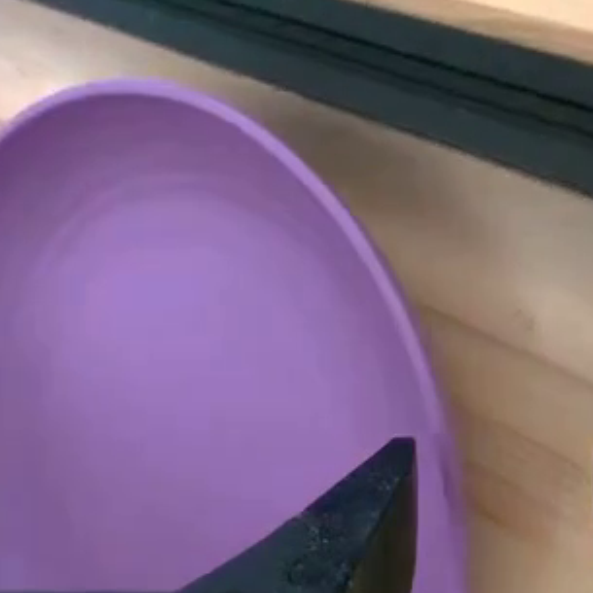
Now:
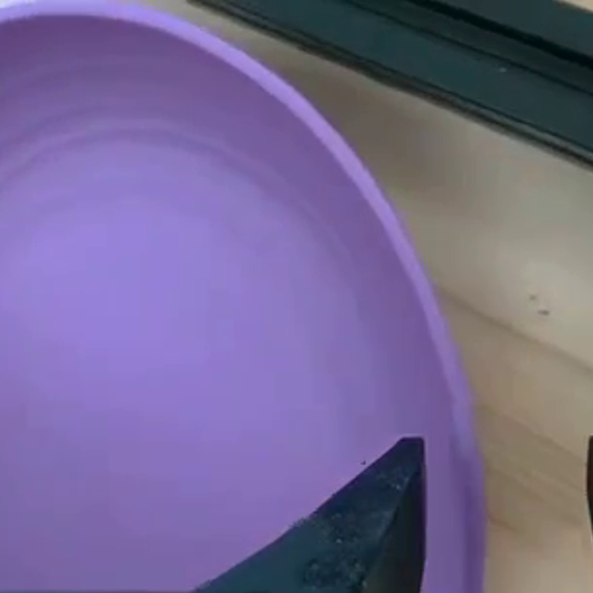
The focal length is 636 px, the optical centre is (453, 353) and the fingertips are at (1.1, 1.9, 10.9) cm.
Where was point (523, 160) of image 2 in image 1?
[515, 190]
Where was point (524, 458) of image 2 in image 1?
[516, 458]
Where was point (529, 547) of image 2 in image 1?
[524, 541]
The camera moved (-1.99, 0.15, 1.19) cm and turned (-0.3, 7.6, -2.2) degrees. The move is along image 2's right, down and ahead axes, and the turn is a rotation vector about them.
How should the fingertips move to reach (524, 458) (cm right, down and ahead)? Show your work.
In image 1: (516, 458)
Lens distortion: small
Corrected for the turn = (516, 458) rotated by (0.3, -7.6, 2.2) degrees = (427, 455)
Parallax in x = 427 − 524 = -97 px
Pixels from centre = 427 − 453 = -26 px
Depth = (focal length × move right − pixels from centre × move ahead) ÷ parallax = (636 × (-1.99) − (-26) × 1.19) ÷ (-97) = (-1265.64 − (-30.94)) ÷ (-97) = -1234.7 ÷ (-97) = 12.7 cm
Right of the camera = (x − centre x) × depth ÷ focal length = (524 − 453) × 12.7 ÷ 636 = 1.4 cm
Down from the camera = (y − centre y) × depth ÷ focal length = (458 − 353) × 12.7 ÷ 636 = 2.1 cm
From the fingertips = (right, down, depth) − fingertips = (1.4, 2.1, 12.7) − (1.1, 1.9, 10.9) = (0.3, 0.2, 1.8) cm
Between the fingers? no
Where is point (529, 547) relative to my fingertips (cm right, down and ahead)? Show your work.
In image 1: (524, 541)
Lens distortion: small
Corrected for the turn = (524, 541) rotated by (0.3, -7.6, 2.2) degrees = (432, 537)
Parallax in x = 432 − 529 = -97 px
Pixels from centre = 432 − 453 = -21 px
Depth = (focal length × move right − pixels from centre × move ahead) ÷ parallax = (636 × (-1.99) − (-21) × 1.19) ÷ (-97) = (-1265.64 − (-24.99)) ÷ (-97) = -1240.65 ÷ (-97) = 12.8 cm
Right of the camera = (x − centre x) × depth ÷ focal length = (529 − 453) × 12.8 ÷ 636 = 1.5 cm
Down from the camera = (y − centre y) × depth ÷ focal length = (547 − 353) × 12.8 ÷ 636 = 3.9 cm
From the fingertips = (right, down, depth) − fingertips = (1.5, 3.9, 12.8) − (1.1, 1.9, 10.9) = (0.4, 2.0, 1.9) cm
Between the fingers? no
